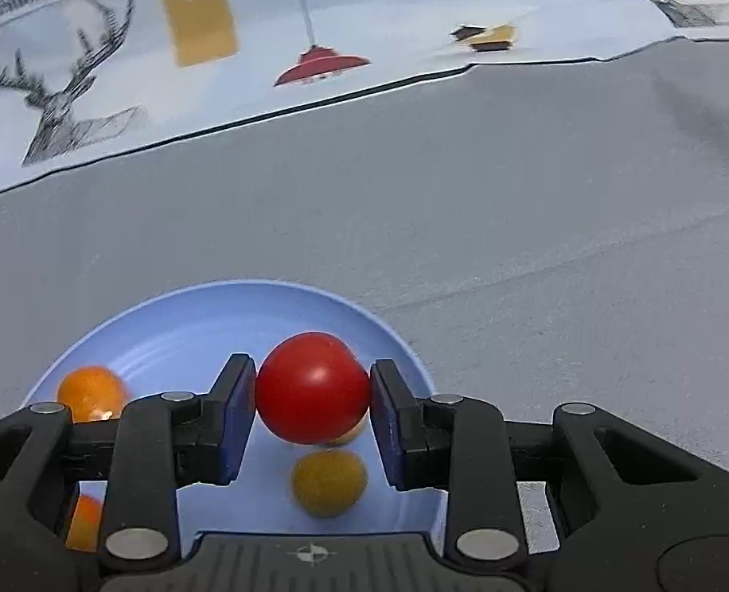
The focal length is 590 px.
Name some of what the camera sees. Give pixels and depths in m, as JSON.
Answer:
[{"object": "red tomato", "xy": [313, 387], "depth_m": 0.136}, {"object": "plate", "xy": [160, 327], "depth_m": 0.287}]

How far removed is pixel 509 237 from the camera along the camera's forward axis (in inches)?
12.66

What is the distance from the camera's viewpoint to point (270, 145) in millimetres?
411

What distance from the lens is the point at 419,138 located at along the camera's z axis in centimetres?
39.0

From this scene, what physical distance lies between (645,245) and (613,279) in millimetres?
34

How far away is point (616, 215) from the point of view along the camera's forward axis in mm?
319

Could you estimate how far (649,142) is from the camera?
0.351 m

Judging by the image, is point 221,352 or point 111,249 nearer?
point 221,352

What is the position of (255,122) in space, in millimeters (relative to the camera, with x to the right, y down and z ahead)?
(-83, -132, 433)

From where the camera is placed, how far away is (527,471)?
0.308 feet

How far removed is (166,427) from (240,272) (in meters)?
0.249

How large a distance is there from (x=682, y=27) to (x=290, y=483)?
520 millimetres

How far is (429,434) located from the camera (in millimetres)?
104

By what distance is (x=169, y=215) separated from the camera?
37.5 centimetres

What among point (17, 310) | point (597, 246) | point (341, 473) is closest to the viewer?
point (341, 473)

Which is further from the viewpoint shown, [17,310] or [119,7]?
[119,7]

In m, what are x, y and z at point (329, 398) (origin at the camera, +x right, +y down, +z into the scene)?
(-0.008, 0.024, 0.136)

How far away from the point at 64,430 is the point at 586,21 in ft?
1.758
